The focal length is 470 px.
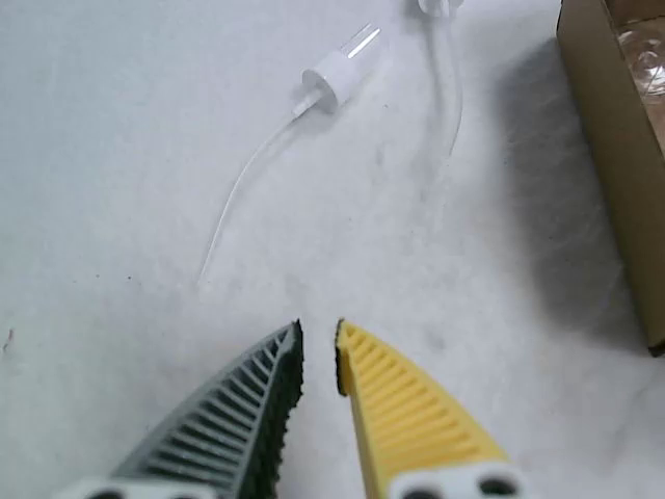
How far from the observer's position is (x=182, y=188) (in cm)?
23.6

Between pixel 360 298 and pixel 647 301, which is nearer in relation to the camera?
pixel 647 301

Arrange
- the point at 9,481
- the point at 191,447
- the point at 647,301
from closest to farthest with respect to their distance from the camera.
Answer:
the point at 191,447 < the point at 647,301 < the point at 9,481

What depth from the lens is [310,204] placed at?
0.706ft

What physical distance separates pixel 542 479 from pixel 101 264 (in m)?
0.204

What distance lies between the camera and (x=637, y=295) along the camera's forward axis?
0.165 meters

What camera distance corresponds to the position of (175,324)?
7.99 inches

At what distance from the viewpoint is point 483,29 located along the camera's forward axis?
24.0cm

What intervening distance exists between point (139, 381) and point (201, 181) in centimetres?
9.9

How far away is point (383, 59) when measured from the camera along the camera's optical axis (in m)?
0.245

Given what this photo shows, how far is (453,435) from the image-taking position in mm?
94

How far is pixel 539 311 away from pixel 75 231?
8.63 inches

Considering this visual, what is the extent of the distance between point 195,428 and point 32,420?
151 mm

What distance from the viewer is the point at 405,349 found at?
17.7 centimetres

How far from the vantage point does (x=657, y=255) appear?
14.8 cm

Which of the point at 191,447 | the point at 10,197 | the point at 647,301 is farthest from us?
the point at 10,197

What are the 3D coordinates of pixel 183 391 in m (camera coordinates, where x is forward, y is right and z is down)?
(0.189, -0.060, 0.056)

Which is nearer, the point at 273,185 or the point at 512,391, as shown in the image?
the point at 512,391

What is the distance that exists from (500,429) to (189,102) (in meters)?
0.224

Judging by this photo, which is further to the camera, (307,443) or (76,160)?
(76,160)

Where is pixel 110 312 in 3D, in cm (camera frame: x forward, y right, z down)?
(21.3, -10.0, 2.8)

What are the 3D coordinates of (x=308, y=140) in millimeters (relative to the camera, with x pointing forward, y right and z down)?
(232, -12, -55)

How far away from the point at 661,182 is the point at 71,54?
336 mm
